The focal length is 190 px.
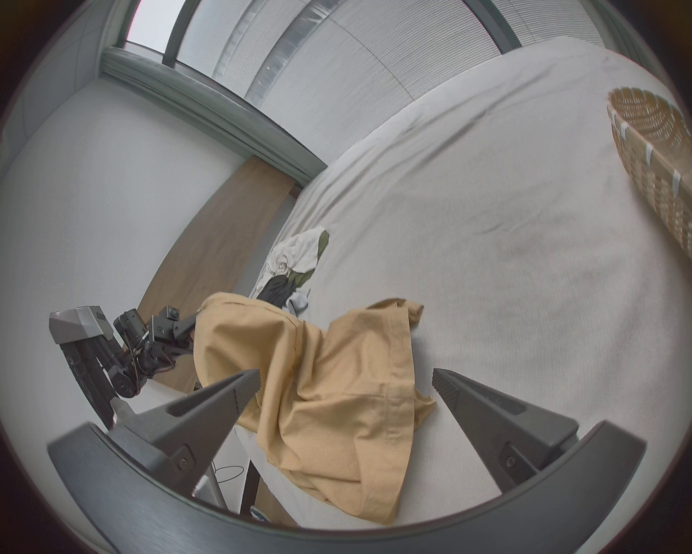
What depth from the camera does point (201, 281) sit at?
2.611 feet

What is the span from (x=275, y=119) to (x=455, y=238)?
1.435 m

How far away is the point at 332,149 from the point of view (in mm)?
1131

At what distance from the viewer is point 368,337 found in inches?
7.39

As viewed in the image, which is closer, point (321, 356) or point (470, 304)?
point (470, 304)

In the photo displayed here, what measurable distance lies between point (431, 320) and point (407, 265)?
0.302 feet

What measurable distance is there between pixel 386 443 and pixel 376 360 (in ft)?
0.240

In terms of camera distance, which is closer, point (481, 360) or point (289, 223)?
point (481, 360)

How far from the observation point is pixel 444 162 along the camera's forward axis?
296 millimetres

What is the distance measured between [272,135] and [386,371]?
4.621 feet

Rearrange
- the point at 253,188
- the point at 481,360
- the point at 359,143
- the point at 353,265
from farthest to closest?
the point at 253,188 > the point at 359,143 > the point at 353,265 > the point at 481,360

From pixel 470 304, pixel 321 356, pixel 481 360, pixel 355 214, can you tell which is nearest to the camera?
pixel 481 360

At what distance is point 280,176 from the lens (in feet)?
4.086

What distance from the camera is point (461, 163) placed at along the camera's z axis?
25.9 centimetres

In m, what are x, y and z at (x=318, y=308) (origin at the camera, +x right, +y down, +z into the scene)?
(-0.056, 0.062, 0.384)

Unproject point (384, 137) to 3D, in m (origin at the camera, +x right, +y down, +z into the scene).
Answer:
(0.158, -0.579, 0.651)

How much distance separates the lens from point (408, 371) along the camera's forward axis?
0.138 metres

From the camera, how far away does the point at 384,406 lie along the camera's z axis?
129 millimetres

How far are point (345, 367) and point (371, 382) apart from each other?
0.041 m

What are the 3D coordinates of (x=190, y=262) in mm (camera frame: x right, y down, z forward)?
(-787, -78, 781)

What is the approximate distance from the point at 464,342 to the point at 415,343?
0.179 feet

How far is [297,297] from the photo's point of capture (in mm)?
439

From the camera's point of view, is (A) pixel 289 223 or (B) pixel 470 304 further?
(A) pixel 289 223
